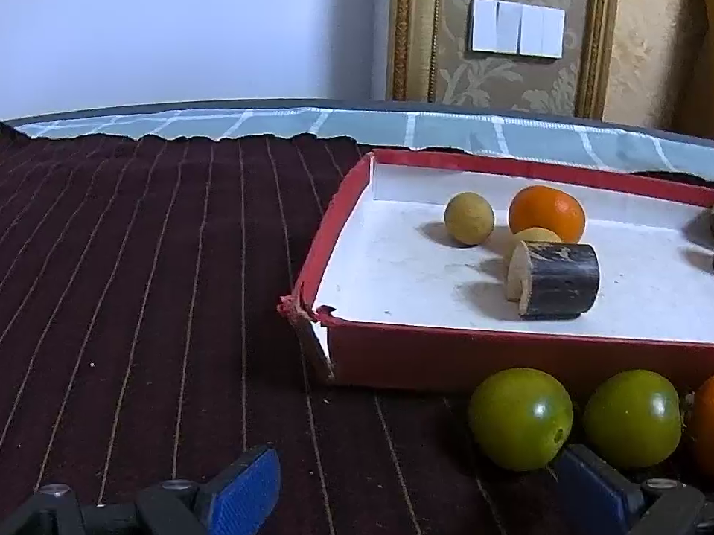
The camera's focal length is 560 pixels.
<question>Give me the width of the yellow fruit @ (469, 216), please.</question>
<answer>I'd put it at 2.9 centimetres.</answer>
<question>How much distance lies between the dark red striped cloth @ (80, 320) and the red tray @ (390, 306), point to point?</question>
<answer>approx 15.0 centimetres</answer>
<question>Calculate the distance from the green fruit @ (519, 414) to the yellow fruit @ (469, 216).</question>
<answer>roughly 15.8 centimetres</answer>
